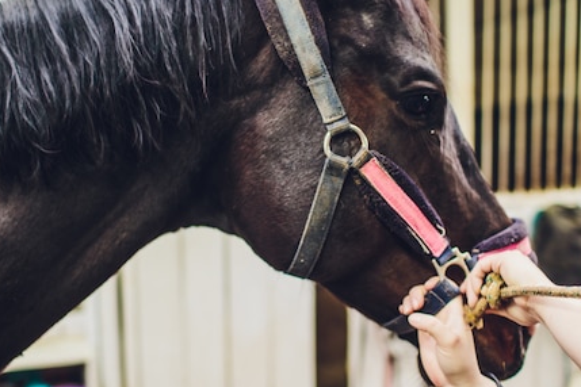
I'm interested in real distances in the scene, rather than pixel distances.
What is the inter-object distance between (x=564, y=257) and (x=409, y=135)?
1943 mm

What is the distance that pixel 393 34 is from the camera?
0.87 metres

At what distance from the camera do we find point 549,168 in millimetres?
2874

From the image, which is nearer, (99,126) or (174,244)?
(99,126)

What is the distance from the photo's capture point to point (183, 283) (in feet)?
8.14

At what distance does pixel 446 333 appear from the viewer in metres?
0.77

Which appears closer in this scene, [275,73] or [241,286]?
[275,73]

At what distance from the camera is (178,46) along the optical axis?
0.77 meters

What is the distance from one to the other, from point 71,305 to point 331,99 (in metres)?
0.49

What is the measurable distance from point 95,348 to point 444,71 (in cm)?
186

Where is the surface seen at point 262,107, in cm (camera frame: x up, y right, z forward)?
(13, -4, 83)

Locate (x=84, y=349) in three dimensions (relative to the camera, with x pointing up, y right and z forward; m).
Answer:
(-0.62, -0.82, 2.28)

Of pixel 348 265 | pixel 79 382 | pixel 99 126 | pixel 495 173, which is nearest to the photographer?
pixel 99 126

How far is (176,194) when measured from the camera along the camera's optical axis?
835 millimetres

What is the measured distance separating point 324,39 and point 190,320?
1931 millimetres

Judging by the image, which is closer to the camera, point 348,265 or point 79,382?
point 348,265

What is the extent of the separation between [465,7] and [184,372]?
207 cm

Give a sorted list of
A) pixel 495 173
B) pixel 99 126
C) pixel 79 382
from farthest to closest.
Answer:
pixel 495 173 > pixel 79 382 > pixel 99 126

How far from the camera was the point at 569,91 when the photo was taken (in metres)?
2.92

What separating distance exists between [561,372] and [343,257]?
2539mm

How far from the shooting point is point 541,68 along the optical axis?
2.85 meters

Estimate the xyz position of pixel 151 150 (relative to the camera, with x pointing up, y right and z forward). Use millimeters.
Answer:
(59, -192, 779)

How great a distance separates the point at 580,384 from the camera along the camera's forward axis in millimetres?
2829
